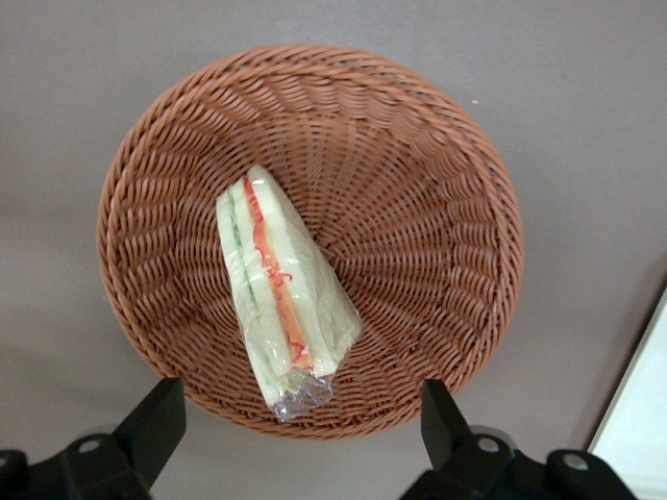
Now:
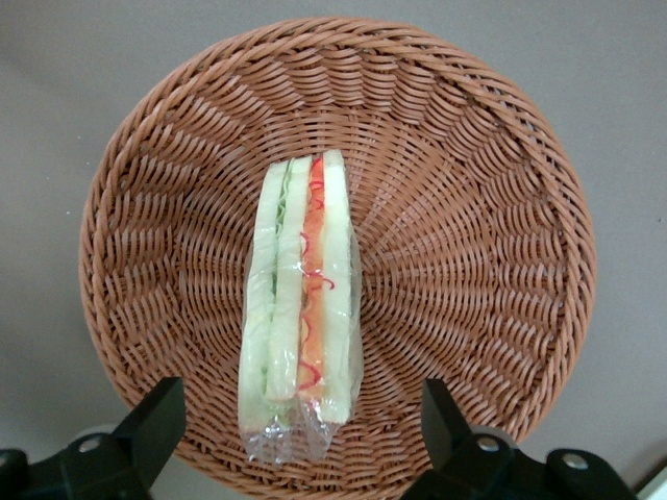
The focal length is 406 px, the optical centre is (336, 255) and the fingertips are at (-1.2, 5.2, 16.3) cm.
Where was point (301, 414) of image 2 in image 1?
[301, 379]
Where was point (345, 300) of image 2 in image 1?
[303, 284]
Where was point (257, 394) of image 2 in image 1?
[266, 378]
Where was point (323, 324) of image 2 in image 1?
[292, 309]
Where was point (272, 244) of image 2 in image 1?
[239, 263]
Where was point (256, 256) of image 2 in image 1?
[232, 278]
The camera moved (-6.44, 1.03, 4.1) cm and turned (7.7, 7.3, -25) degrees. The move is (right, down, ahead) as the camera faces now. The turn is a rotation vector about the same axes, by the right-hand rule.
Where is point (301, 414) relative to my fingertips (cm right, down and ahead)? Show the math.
In image 1: (301, 379)
Lens distortion: small
Without the rotation = (301, 379) rotated by (-7.7, -7.3, 25) degrees = (181, 404)
Shift in x = 181 - 301 = -120 px
Pixels from centre = 181 - 336 = -155 px
Depth = (focal length * move right - pixels from centre * move ahead) / shift = (406 * (-6.44) - (-155) * 4.1) / (-120) = (-2614.64 - (-635.5)) / (-120) = -1979.14 / (-120) = 16.5 cm
Right of the camera = (x - centre x) * depth / focal length = (301 - 336) * 16.5 / 406 = -1.4 cm
Down from the camera = (y - centre y) * depth / focal length = (414 - 255) * 16.5 / 406 = 6.5 cm
From the fingertips = (right, down, depth) - fingertips = (-1.4, 6.5, 16.5) - (-1.2, 5.2, 16.3) = (-0.2, 1.3, 0.2) cm
Would closing now pinch that exact spot? maybe
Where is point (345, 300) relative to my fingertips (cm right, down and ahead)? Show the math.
In image 1: (303, 284)
Lens distortion: small
Without the rotation = (303, 284) rotated by (-7.7, -7.3, 25) degrees = (229, 310)
Shift in x = 229 - 345 = -116 px
Pixels from centre = 229 - 336 = -107 px
Depth = (focal length * move right - pixels from centre * move ahead) / shift = (406 * (-6.44) - (-107) * 4.1) / (-116) = (-2614.64 - (-438.7)) / (-116) = -2175.94 / (-116) = 18.8 cm
Right of the camera = (x - centre x) * depth / focal length = (345 - 336) * 18.8 / 406 = 0.4 cm
Down from the camera = (y - centre y) * depth / focal length = (300 - 255) * 18.8 / 406 = 2.1 cm
From the fingertips = (right, down, depth) - fingertips = (0.4, 2.1, 18.8) - (-1.2, 5.2, 16.3) = (1.6, -3.1, 2.5) cm
Would closing now pinch that exact spot? no
